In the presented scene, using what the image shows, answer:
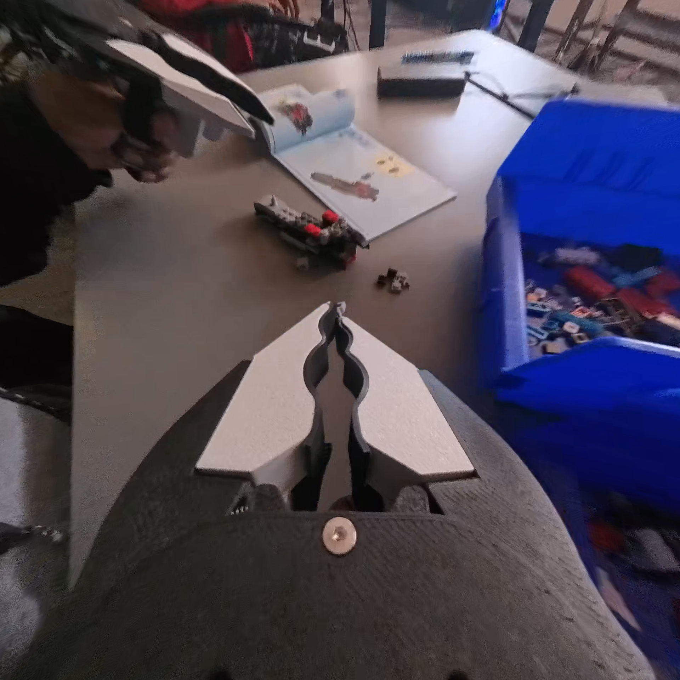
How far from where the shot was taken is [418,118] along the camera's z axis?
404mm

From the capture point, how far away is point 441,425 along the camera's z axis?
0.251ft

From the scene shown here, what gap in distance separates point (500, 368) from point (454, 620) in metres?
0.136

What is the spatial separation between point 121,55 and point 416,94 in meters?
0.407

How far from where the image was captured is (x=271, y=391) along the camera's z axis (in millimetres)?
86

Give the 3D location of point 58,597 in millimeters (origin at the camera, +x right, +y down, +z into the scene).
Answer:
(-154, 141, 156)

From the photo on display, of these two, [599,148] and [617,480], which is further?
[599,148]

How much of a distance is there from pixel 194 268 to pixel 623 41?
447.0cm

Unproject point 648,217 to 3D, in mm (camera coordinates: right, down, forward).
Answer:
(262, -104, 243)

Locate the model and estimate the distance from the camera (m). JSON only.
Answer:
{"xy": [309, 232], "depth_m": 0.245}

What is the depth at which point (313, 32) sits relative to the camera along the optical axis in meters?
0.962

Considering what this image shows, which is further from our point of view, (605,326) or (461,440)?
(605,326)

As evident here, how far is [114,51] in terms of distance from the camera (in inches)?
7.60

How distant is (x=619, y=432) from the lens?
0.115 m

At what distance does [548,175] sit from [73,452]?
409 mm

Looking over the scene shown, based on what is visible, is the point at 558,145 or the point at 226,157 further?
the point at 226,157

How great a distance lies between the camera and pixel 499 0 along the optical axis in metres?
2.586

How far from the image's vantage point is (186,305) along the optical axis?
0.242 metres
